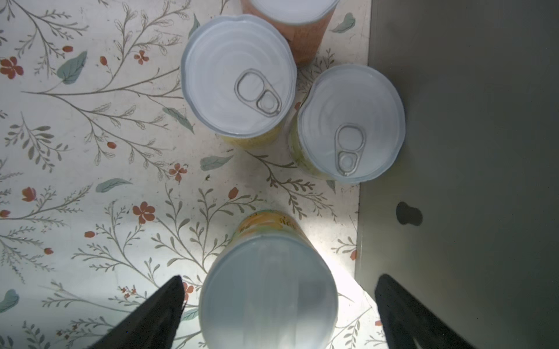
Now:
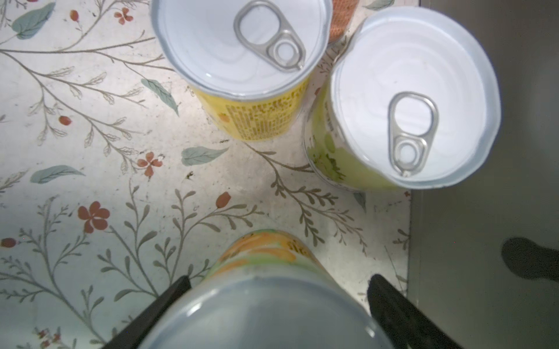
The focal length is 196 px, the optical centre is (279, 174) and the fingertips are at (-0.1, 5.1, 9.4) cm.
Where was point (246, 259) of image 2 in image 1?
[255, 228]
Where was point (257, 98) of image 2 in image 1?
[252, 136]
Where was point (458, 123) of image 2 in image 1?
[379, 142]
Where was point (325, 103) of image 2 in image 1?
[296, 132]
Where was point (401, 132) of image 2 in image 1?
[343, 149]
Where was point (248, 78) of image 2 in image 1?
[245, 123]
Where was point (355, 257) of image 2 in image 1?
[328, 224]
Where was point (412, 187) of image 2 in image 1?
[349, 182]
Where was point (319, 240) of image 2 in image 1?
[302, 215]
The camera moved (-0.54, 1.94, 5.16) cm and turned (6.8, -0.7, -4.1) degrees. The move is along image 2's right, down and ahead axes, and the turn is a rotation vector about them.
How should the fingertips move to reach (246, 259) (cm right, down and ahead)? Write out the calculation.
In image 1: (255, 228)
Lens distortion: small
Corrected for the turn = (255, 228) rotated by (-6.8, 0.7, 4.1) degrees = (252, 252)
Shift in y = 252 - 259 = -7 px, too small to triangulate
Estimated depth ≈ 7.1 cm
Right of the camera ≈ -1.2 cm
Down from the camera ≈ 2.9 cm
Offset = (right, down, depth) - fingertips = (-1.2, 2.9, 7.1) - (-0.1, 5.1, 9.4) = (-1.1, -2.2, -2.3) cm
Between the fingers? no
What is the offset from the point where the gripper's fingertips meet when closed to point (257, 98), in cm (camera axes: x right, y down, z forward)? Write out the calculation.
In image 1: (252, 136)
Lens distortion: small
Corrected for the turn = (252, 136) rotated by (-6.8, 0.7, 4.1) degrees = (257, 158)
Shift in y = 158 - 98 = 60 px
Pixels from centre = 158 - 174 = -16 px
Depth = (focal length × move down - pixels from centre × move ahead) / shift = (196 × 1.94 - (-16) × 5.16) / 60 = (380.24 - (-82.56)) / 60 = 462.8 / 60 = 7.7 cm
Right of the camera ≈ -0.9 cm
Down from the camera ≈ -2.8 cm
Offset = (right, down, depth) - fingertips = (-0.9, -2.8, 7.7) - (-0.1, 5.1, 9.4) = (-0.8, -7.9, -1.7) cm
Between the fingers? no
